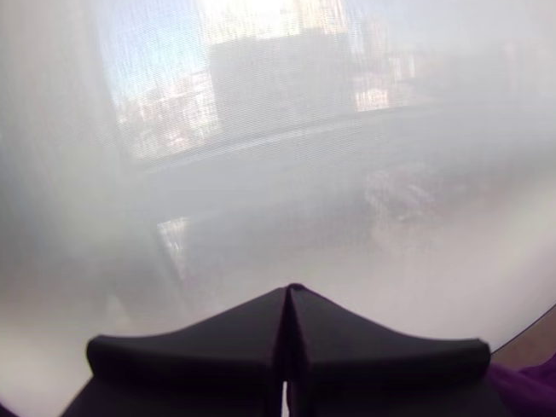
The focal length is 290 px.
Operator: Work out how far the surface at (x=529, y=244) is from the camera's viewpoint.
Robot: around 13.4 in
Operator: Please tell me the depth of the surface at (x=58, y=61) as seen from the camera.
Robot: around 6.3 in
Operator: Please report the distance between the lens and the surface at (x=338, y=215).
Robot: around 10.3 in
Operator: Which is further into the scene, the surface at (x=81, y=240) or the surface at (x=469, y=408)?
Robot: the surface at (x=81, y=240)
